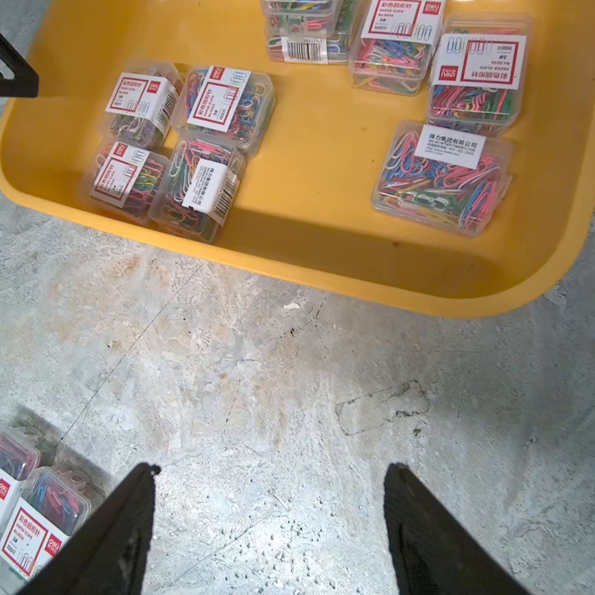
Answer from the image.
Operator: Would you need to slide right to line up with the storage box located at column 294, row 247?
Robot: Yes
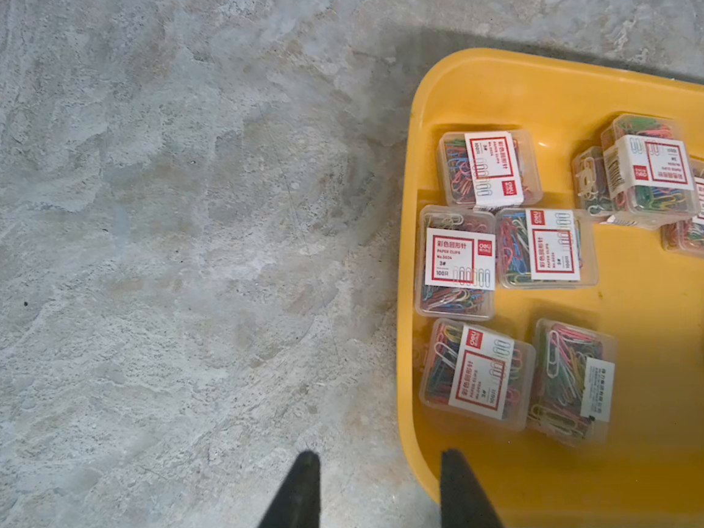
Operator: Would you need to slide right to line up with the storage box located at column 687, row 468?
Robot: Yes
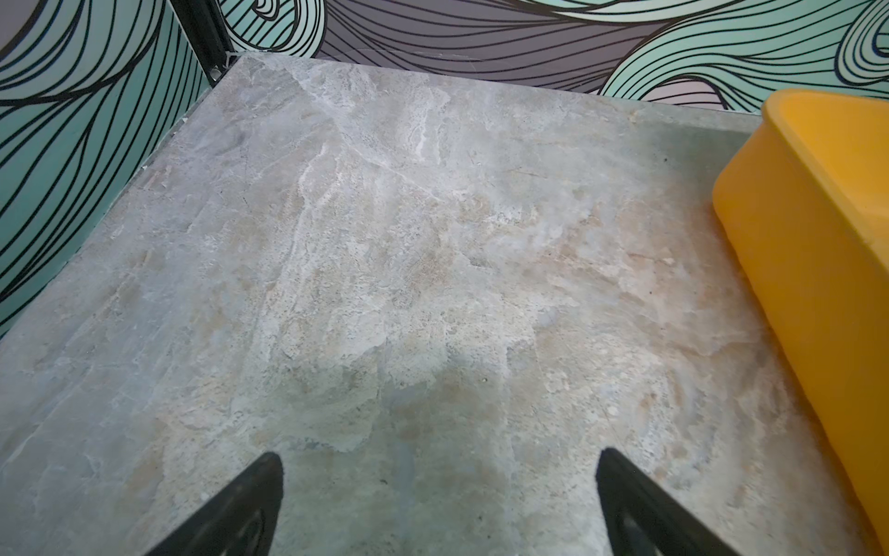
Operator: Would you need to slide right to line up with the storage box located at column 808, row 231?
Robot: Yes
